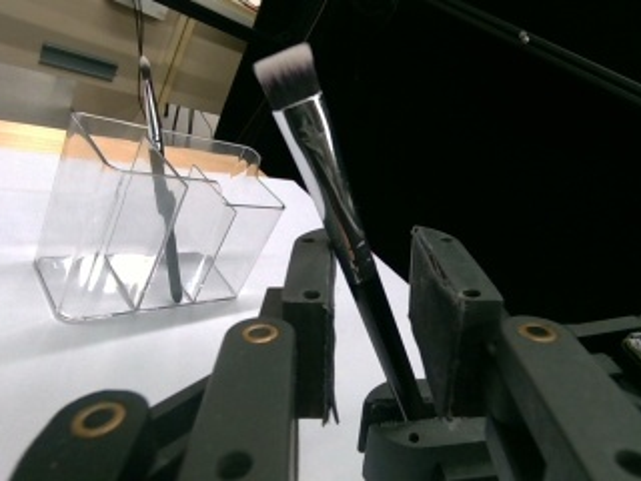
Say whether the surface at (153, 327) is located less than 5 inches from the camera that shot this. no
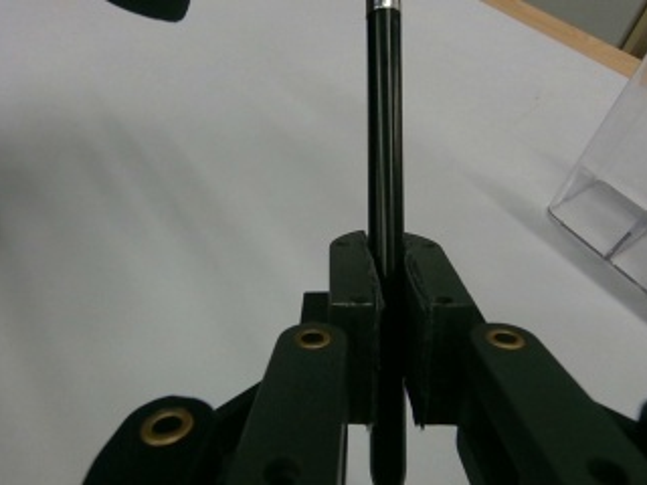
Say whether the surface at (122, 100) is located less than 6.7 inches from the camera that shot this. no
